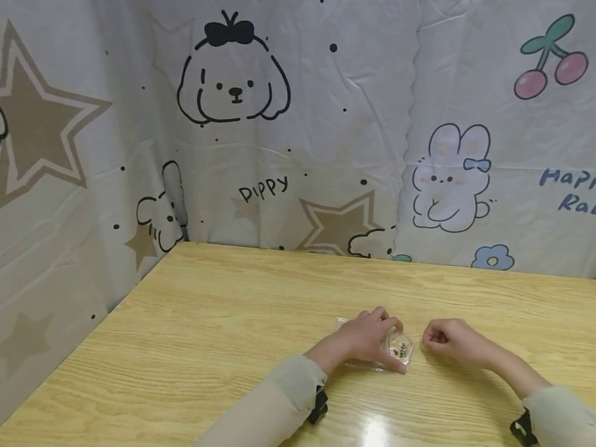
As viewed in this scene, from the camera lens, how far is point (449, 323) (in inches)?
17.89

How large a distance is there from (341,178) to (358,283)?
24.9cm

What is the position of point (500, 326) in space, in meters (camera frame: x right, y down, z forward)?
(0.377, 0.215, 0.542)

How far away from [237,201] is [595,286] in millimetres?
825

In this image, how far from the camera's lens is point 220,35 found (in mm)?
545

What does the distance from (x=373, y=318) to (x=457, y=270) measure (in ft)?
0.94

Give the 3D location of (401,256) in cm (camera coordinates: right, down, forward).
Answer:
(24.3, 8.7, 71.4)

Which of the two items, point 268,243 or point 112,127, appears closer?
point 112,127

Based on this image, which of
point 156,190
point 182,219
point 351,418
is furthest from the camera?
point 182,219

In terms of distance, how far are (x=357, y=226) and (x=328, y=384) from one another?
1.158ft

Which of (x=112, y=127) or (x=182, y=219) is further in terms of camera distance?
(x=182, y=219)

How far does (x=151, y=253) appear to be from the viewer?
0.74 metres

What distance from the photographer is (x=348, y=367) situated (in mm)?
501

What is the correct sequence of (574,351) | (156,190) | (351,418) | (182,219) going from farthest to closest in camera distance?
(182,219)
(156,190)
(574,351)
(351,418)

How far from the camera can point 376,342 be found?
1.542 ft

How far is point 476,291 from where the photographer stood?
61.3 cm

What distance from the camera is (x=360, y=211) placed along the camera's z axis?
2.196 ft

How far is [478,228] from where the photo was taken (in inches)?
25.27

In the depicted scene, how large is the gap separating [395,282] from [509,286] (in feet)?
0.81

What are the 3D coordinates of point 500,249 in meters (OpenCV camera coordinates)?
(0.453, 0.066, 0.652)

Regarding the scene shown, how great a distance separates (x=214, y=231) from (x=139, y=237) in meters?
0.16

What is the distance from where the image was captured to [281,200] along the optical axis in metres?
0.70

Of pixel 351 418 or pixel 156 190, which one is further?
pixel 156 190
